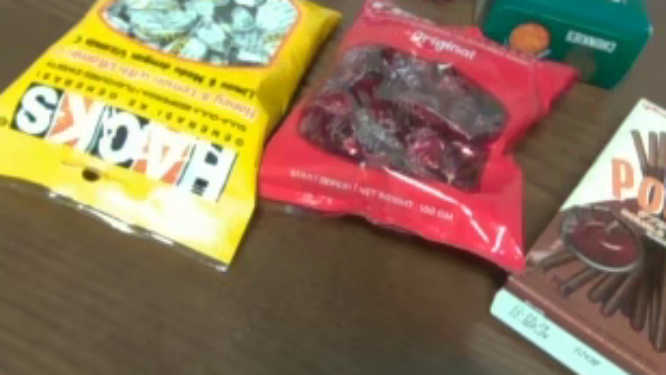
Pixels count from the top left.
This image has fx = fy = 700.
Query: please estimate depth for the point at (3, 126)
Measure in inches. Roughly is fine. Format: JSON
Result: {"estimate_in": 10}
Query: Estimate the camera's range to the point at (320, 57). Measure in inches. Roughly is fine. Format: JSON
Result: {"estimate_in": 14}
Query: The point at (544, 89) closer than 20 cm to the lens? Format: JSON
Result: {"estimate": false}
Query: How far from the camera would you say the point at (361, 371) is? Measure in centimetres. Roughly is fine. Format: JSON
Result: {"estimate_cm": 24}
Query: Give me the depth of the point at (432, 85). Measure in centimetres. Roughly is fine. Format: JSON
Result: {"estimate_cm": 30}
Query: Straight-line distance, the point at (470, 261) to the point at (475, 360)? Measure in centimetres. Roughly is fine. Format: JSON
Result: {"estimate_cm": 4}
